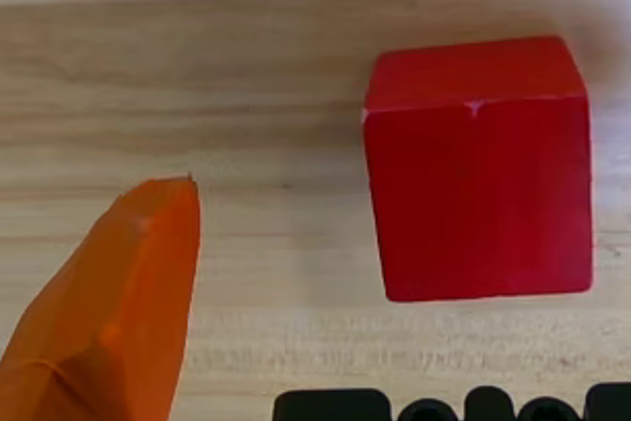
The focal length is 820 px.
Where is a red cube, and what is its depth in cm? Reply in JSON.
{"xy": [475, 128], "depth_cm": 14.1}
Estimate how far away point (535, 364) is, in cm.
20.9
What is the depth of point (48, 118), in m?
0.192
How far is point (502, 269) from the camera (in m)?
0.150
